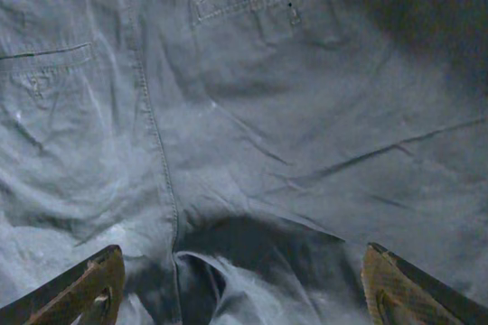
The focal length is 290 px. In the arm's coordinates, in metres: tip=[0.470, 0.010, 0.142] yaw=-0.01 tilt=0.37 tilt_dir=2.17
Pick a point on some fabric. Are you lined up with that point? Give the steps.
Fabric: at (239, 136)
Spot straight below the gripper: (281, 181)
Offset right in the picture: about -0.035 m
Offset up in the picture: about 0.036 m
Picture right, in the arm's axes = (cos(yaw), sin(yaw)) = (cos(-0.01), sin(-0.01)) = (1.000, -0.010)
Picture up, in the arm's axes = (-sin(yaw), cos(yaw)) = (0.010, 1.000)
Move = offset right * picture right + offset up * picture up = -0.035 * (1.000, -0.010) + 0.036 * (0.010, 1.000) = (-0.035, 0.036) m
New position = tip + move = (0.470, 0.010) + (-0.035, 0.036) = (0.435, 0.046) m
Length of the move = sqrt((-0.035)^2 + 0.036^2) = 0.050 m
Lined up (within 0.02 m)? 0.050 >= 0.02, so no
